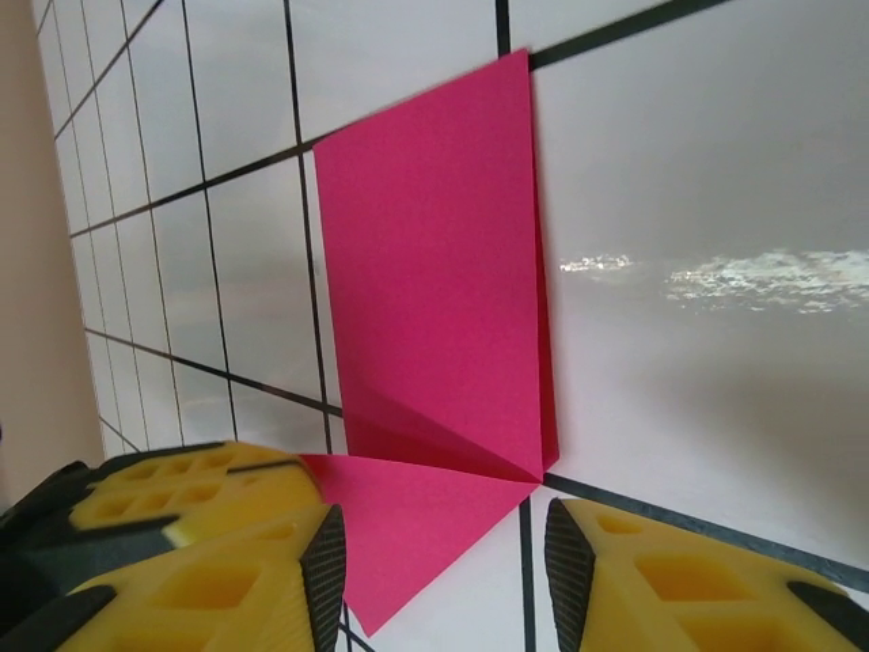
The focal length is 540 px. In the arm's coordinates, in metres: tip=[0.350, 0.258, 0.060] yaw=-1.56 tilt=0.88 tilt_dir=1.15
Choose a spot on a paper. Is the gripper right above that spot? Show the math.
Paper: pixel (432, 241)
Going straight down, the gripper lands at: (596, 458)
Offset right in the picture ≈ -0.052 m
Offset up in the picture ≈ 0.052 m
Picture right, in the arm's axes = (cos(yaw), sin(yaw)) = (cos(-1.56), sin(-1.56)) = (0.011, -1.000)
Picture up, in the arm's axes = (-sin(yaw), cos(yaw)) = (1.000, 0.011)
Move = offset right × picture right + offset up × picture up = -0.052 × (0.011, -1.000) + 0.052 × (1.000, 0.011) = (0.051, 0.053) m
Goal = tip + move = (0.350, 0.258) + (0.051, 0.053) = (0.401, 0.311) m
Distance to move = √(0.051² + 0.053²) = 0.074 m
Lined up (within 0.02 m)? 0.074 ≥ 0.02, so no
